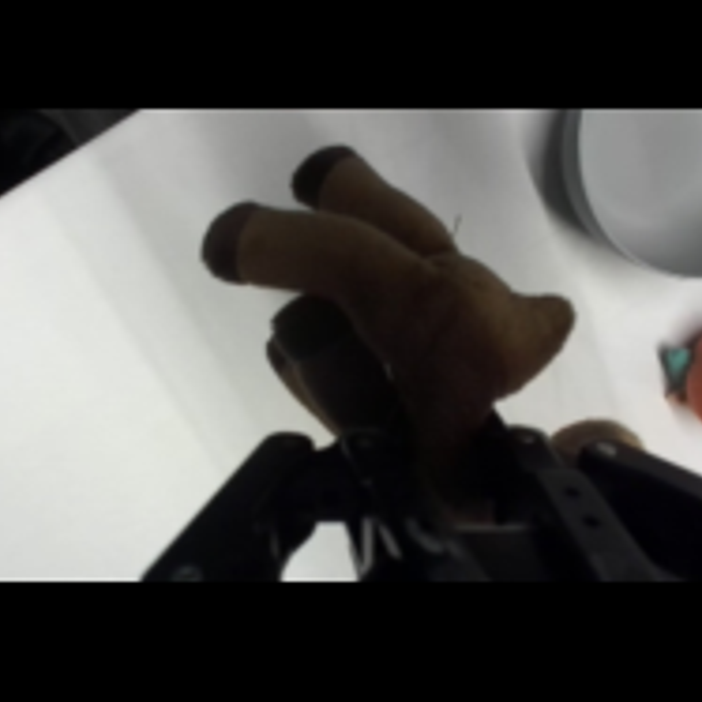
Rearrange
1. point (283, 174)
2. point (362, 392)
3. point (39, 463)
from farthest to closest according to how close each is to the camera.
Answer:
point (39, 463) > point (283, 174) > point (362, 392)

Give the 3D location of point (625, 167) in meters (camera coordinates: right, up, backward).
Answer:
(0.195, 0.131, -0.317)

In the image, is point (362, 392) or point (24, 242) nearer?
point (362, 392)

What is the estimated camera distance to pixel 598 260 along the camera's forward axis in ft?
1.100

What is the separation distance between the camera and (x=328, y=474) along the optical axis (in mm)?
111

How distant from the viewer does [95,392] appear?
1.143 feet

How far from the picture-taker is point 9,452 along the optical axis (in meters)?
0.357

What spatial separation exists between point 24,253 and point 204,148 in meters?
0.148

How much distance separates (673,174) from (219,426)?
38.3cm

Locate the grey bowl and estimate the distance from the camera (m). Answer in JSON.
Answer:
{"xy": [677, 185], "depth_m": 0.321}

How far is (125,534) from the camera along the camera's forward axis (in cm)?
37.6

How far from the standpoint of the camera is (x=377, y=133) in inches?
12.29

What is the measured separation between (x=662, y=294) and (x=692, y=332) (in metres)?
0.041

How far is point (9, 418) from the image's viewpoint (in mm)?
351

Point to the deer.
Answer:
(399, 302)

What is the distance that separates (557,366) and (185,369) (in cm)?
28.7

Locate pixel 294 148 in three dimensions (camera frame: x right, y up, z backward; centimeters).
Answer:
(-3.9, 14.0, -31.3)

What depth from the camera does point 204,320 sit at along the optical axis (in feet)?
1.111

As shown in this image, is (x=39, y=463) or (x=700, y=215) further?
(x=39, y=463)
